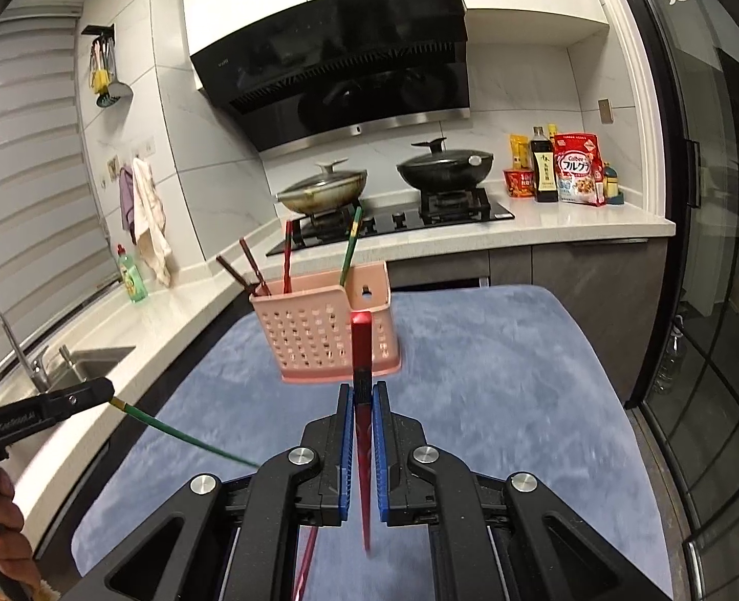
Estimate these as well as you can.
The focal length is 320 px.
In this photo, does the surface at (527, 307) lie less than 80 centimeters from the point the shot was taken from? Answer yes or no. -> Yes
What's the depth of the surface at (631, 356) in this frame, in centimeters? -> About 82.8 centimeters
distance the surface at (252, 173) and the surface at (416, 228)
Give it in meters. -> About 0.791 meters
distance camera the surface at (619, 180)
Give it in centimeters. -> About 84.5 centimeters
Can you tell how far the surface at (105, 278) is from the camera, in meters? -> About 0.888 meters
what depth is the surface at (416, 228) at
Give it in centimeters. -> About 85.8 centimeters
